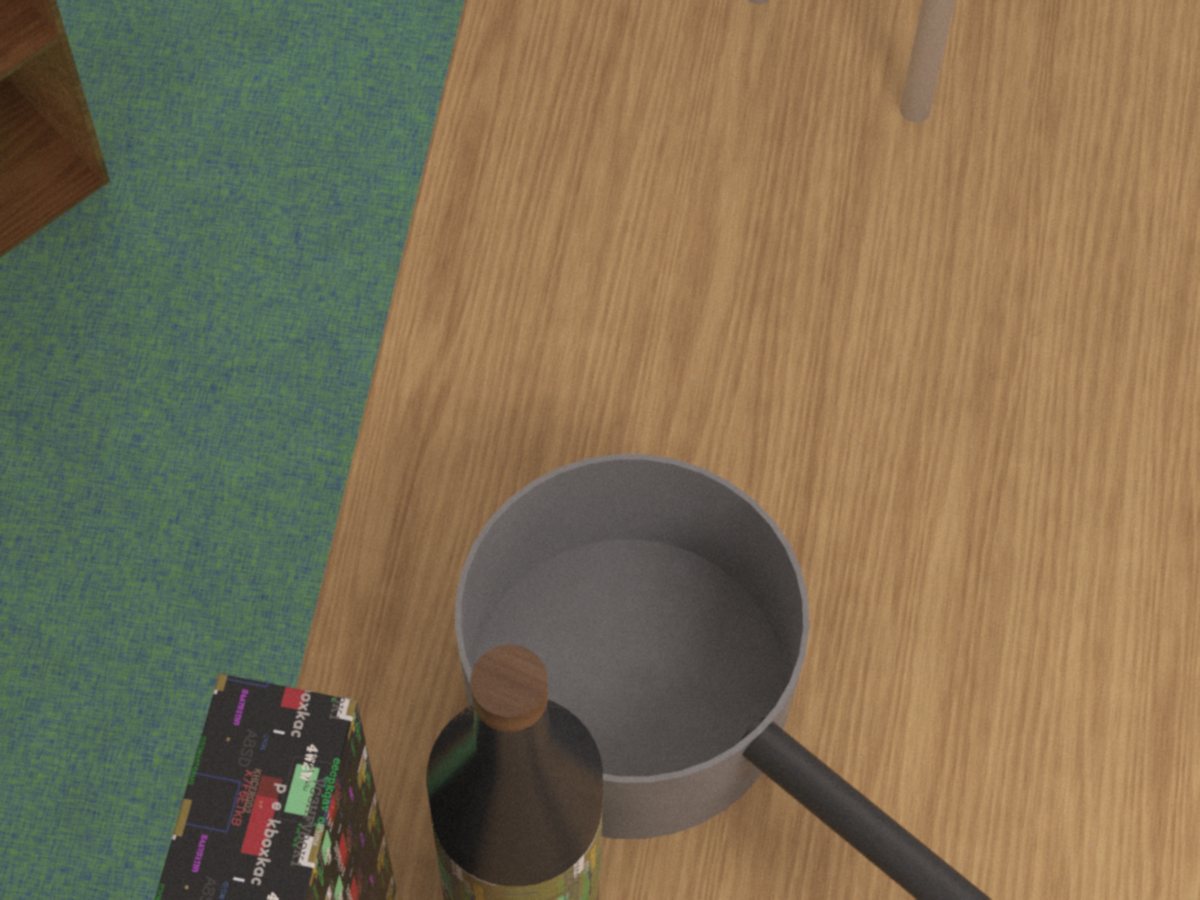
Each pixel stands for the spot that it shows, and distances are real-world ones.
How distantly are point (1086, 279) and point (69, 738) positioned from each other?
116.5 cm

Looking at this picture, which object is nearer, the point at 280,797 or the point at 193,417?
the point at 280,797

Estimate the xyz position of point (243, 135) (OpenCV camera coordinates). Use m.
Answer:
(-0.349, -0.308, 2.553)

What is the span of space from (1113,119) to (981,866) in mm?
452

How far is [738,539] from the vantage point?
51.81 inches

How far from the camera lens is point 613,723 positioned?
1.321m

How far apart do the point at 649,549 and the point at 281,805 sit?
14.92 inches

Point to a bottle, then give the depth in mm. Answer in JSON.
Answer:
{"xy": [516, 790], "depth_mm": 1072}

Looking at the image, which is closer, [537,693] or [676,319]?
[537,693]

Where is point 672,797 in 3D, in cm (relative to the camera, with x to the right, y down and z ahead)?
(3.4, 16.5, 124.1)

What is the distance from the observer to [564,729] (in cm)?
109.1

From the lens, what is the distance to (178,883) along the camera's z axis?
3.323 ft

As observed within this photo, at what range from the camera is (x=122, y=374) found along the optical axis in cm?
243.6

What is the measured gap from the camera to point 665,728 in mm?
1320

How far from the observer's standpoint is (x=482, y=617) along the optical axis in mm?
1328

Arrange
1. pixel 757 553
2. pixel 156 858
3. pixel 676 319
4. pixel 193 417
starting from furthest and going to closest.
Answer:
pixel 193 417 > pixel 156 858 > pixel 676 319 > pixel 757 553

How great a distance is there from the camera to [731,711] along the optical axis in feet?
4.346

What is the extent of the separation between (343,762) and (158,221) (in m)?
1.541
